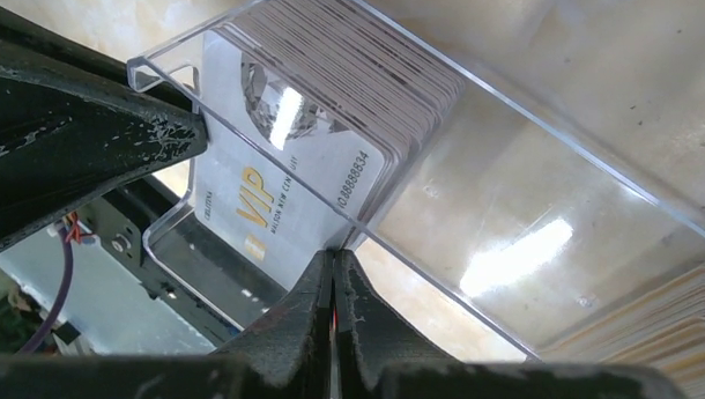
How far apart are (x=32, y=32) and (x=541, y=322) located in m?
0.17

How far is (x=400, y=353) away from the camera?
0.08 meters

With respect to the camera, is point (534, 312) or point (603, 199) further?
point (534, 312)

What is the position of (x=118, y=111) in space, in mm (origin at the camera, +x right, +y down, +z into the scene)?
(-59, -22, 124)

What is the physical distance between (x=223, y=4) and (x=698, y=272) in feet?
0.53

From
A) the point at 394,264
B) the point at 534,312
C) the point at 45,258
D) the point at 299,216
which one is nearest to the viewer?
the point at 299,216

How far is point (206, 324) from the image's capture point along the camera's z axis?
378mm

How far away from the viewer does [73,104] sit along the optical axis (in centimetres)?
11.7

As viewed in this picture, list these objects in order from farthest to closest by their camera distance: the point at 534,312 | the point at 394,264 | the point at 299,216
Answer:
1. the point at 394,264
2. the point at 534,312
3. the point at 299,216

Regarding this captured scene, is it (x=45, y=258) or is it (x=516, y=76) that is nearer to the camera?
(x=516, y=76)

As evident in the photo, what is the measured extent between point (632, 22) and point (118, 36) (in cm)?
20.0

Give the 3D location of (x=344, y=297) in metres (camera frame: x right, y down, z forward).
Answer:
(-0.002, 0.020, 0.102)

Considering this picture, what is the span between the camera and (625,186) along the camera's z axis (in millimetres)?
130

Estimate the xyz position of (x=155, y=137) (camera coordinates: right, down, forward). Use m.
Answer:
(-0.053, -0.017, 0.134)

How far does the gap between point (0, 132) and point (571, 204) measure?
0.483 feet

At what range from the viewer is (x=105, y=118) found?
124 millimetres

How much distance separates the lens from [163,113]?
0.13m

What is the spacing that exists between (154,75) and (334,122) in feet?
0.18

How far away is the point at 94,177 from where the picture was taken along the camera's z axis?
0.13 metres

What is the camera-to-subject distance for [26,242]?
57.3 centimetres

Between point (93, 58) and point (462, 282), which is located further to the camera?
point (462, 282)

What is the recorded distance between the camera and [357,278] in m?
0.12

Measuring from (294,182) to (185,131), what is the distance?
0.03 metres
